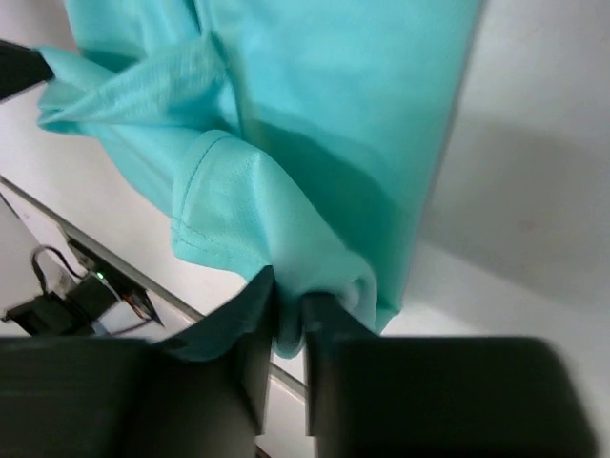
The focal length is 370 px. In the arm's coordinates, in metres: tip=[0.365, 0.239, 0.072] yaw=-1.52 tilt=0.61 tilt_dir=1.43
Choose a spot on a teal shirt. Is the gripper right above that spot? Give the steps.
Teal shirt: pixel (280, 126)
Where the gripper would land: (354, 205)
Offset right in the picture: about -0.044 m
Offset up in the picture: about 0.028 m
Picture right, in the arm's axes = (cos(yaw), sin(yaw)) = (cos(-1.52), sin(-1.52)) = (0.051, -0.999)
Picture up, in the arm's axes = (-sin(yaw), cos(yaw)) = (0.999, 0.051)
Move = offset right * picture right + offset up * picture up = -0.044 * (0.051, -0.999) + 0.028 * (0.999, 0.051) = (0.026, 0.045) m
New position = tip + move = (0.365, 0.239) + (0.026, 0.045) = (0.391, 0.284) m
Length of the move = sqrt(0.026^2 + 0.045^2) = 0.052 m
Lined up (within 0.02 m)? 0.052 >= 0.02, so no
